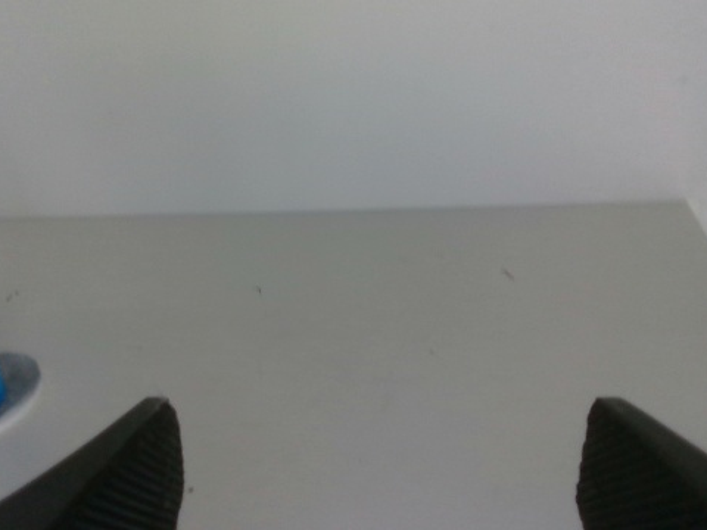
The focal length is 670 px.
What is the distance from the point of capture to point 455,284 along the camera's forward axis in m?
0.562

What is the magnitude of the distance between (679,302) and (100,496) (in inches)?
20.42

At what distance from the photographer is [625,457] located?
102mm

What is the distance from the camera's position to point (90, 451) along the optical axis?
0.093 m

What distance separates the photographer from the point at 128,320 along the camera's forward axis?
1.718 feet

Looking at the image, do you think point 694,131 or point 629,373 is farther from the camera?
point 694,131

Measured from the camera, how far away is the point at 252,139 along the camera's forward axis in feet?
2.102

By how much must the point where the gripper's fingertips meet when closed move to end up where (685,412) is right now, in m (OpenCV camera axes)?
(0.202, 0.061, 0.302)

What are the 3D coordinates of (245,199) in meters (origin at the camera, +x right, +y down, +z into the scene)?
(-0.110, -0.067, 0.677)

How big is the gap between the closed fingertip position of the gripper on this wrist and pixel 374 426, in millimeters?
323

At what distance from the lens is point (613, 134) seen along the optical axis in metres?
0.601

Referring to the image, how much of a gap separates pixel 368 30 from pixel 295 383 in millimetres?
307

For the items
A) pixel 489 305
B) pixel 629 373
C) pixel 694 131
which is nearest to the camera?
pixel 629 373

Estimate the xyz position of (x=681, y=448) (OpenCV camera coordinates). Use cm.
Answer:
(4.7, 2.6, 9.6)

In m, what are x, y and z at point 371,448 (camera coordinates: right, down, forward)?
(0.011, 0.114, 0.416)

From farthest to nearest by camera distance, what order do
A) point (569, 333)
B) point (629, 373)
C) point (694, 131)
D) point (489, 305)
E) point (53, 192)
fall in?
point (53, 192)
point (694, 131)
point (489, 305)
point (569, 333)
point (629, 373)

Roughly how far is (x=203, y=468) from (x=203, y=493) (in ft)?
0.064

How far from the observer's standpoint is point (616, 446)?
0.104m

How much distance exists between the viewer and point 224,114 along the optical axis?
62.9 cm

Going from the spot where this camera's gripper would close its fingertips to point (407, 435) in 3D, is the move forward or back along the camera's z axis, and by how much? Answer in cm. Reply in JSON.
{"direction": "forward", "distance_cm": 30.4}

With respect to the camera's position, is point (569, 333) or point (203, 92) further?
point (203, 92)

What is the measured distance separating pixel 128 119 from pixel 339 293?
269 millimetres

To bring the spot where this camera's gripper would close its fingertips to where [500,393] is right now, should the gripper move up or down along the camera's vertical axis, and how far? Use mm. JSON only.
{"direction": "down", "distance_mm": 55}

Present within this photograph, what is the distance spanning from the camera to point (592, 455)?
114mm

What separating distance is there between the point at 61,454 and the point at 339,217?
0.350 meters

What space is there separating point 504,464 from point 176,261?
34.5 centimetres

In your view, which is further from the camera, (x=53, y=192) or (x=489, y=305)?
(x=53, y=192)
